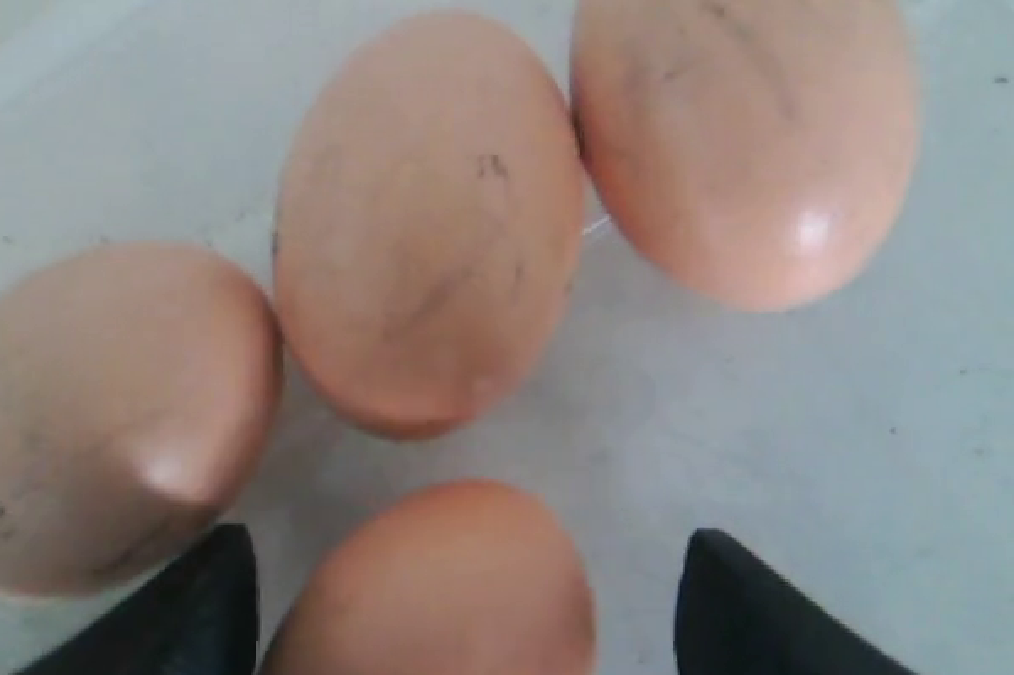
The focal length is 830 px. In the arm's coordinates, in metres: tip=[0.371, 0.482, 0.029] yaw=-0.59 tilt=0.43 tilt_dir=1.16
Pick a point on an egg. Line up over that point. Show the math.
Egg: pixel (112, 390)
Going straight down, the gripper lands at: (474, 585)
Offset right in the picture ~ -0.042 m
Offset up in the picture ~ 0.026 m
Picture right, in the arm's axes = (cos(yaw), sin(yaw)) = (cos(-0.59), sin(-0.59)) = (0.831, -0.556)
Picture up, in the arm's axes = (-sin(yaw), cos(yaw)) = (0.556, 0.831)
Move = offset right * picture right + offset up * picture up = -0.042 * (0.831, -0.556) + 0.026 * (0.556, 0.831) = (-0.020, 0.045) m
Target = tip + move = (0.371, 0.482) + (-0.020, 0.045) = (0.351, 0.527) m
Length of the move = sqrt((-0.020)**2 + 0.045**2) = 0.049 m
Already lined up (within 0.02 m)? 0.049 >= 0.02, so no
